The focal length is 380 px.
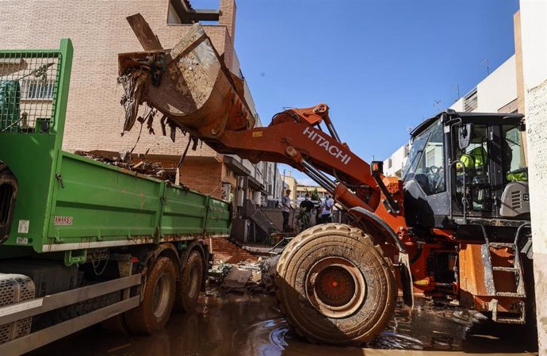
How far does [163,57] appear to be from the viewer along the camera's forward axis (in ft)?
16.2

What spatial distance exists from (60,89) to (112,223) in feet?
4.79

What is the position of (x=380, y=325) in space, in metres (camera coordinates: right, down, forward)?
(1.38, 1.90, 4.93)

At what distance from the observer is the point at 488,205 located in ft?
17.8

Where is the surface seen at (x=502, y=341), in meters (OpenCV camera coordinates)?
(3.41, 2.44, 5.72)

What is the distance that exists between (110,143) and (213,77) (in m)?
10.3

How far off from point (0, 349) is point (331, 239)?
12.0 ft

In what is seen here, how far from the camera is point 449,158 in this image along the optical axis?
554 cm

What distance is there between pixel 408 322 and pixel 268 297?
289 centimetres

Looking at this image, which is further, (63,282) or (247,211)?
(247,211)

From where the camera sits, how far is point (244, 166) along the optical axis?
669 inches

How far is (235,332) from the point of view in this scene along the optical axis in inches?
219

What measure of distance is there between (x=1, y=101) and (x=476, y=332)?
7096mm

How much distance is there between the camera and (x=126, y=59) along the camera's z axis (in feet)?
15.8

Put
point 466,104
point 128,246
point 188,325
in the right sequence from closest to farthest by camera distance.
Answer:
point 128,246
point 188,325
point 466,104

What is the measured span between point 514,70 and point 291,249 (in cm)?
1579

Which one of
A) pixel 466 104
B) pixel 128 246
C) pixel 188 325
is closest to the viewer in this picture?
pixel 128 246

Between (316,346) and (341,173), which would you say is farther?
(341,173)

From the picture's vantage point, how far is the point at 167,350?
4.61m

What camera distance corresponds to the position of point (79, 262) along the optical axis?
3.60 meters

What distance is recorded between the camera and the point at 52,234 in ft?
10.3

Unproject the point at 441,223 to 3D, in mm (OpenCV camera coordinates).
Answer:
(2424, 650, 5512)

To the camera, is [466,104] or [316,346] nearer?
[316,346]
